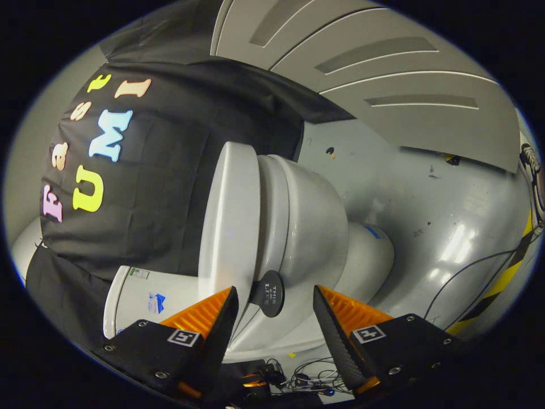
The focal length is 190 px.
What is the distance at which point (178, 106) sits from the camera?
2.614ft

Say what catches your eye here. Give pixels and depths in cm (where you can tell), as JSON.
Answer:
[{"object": "white toilet", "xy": [306, 227]}, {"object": "white cistern", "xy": [146, 295], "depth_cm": 34.1}]

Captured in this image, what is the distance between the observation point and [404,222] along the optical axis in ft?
1.262

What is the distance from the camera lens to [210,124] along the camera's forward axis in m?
0.874

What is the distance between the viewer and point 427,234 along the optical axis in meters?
0.318

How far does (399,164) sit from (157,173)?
107.1 cm

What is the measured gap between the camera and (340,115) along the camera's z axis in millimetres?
673

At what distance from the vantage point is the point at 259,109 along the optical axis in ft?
3.042

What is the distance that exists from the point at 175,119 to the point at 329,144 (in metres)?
0.808

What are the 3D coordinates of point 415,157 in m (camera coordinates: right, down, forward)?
(0.377, -0.149, 0.372)

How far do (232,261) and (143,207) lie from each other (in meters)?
1.009

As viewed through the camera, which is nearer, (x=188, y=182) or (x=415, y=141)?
(x=415, y=141)

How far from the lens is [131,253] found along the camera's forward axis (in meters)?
0.880

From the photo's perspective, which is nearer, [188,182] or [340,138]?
[340,138]

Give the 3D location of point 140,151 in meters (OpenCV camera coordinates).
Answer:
(-0.732, -0.346, 0.802)

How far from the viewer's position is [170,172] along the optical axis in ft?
2.883

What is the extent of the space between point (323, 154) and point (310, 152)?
0.332 ft
